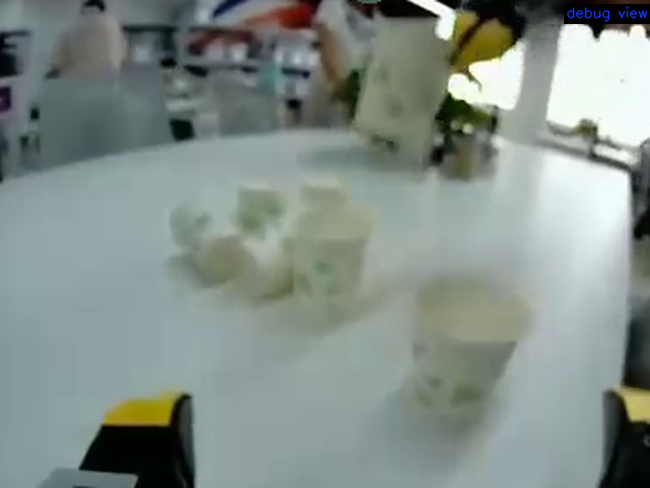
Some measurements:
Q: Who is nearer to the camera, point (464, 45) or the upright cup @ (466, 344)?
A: The upright cup @ (466, 344) is the nearer one.
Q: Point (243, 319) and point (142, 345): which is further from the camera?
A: It would be point (243, 319).
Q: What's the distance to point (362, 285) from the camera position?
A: It's roughly 375 mm from the lens.
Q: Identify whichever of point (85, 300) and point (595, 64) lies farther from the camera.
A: Probably point (595, 64).
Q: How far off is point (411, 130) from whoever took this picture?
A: Roughly 245 mm.
